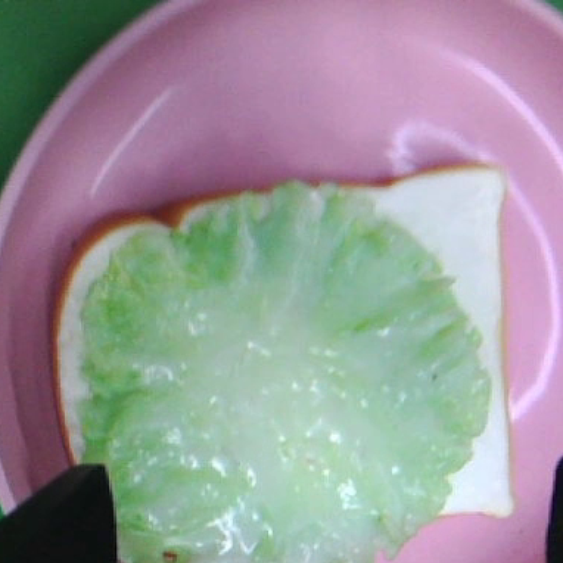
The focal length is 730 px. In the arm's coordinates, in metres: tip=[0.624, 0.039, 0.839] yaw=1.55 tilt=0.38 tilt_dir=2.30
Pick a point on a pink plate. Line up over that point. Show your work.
Pink plate: at (217, 95)
Going straight down, the gripper lands at: (241, 404)
Gap right in the picture ~ -0.005 m
Gap up in the picture ~ 0.084 m
Picture right, in the arm's axes = (cos(yaw), sin(yaw)) = (cos(1.55), sin(1.55)) = (0.021, 1.000)
Picture up, in the arm's axes = (-sin(yaw), cos(yaw)) = (-1.000, 0.021)
Move = gap right * picture right + gap up * picture up = -0.005 * (0.021, 1.000) + 0.084 * (-1.000, 0.021) = (-0.084, -0.003) m
Target = tip + move = (0.624, 0.039) + (-0.084, -0.003) = (0.540, 0.036) m
Length of the move = sqrt((-0.084)**2 + (-0.003)**2) = 0.084 m
Already lined up (within 0.02 m)? 0.084 >= 0.02, so no
